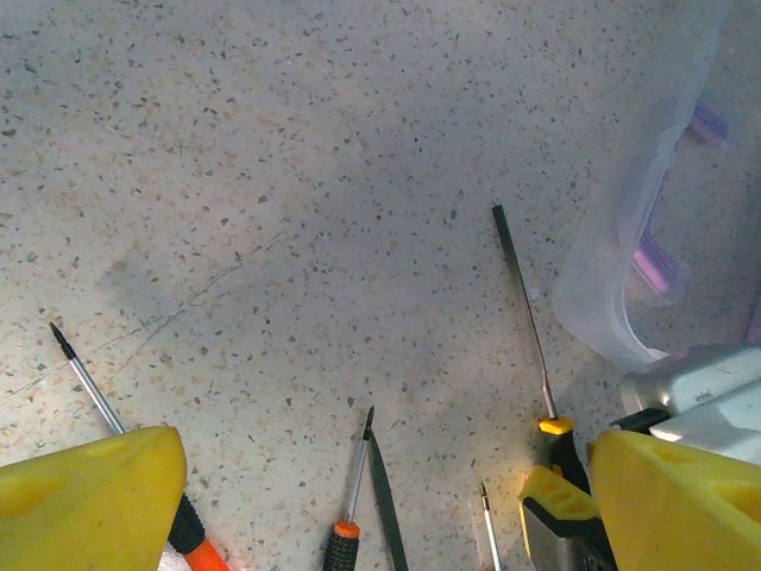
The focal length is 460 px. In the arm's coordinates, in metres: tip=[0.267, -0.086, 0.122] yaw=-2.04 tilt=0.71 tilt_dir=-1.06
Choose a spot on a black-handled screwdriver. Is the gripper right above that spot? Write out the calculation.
Black-handled screwdriver: at (341, 550)
Where the gripper would land: (275, 390)
Offset right in the image ≈ 0.026 m
Offset up in the image ≈ -0.065 m
Image right, in the arm's axes = (cos(yaw), sin(yaw)) = (cos(-2.04), sin(-2.04)) = (-0.452, -0.892)
Image up, in the arm's axes = (-sin(yaw), cos(yaw)) = (0.892, -0.452)
Move = offset right * image right + offset up * image up = 0.026 * (-0.452, -0.892) + (-0.065) * (0.892, -0.452) = (-0.070, 0.006) m
Goal = tip + move = (0.267, -0.086) + (-0.070, 0.006) = (0.197, -0.080) m
Length of the move = sqrt((-0.070)^2 + 0.006^2) = 0.070 m
Lined up (within 0.02 m)? 0.070 >= 0.02, so no
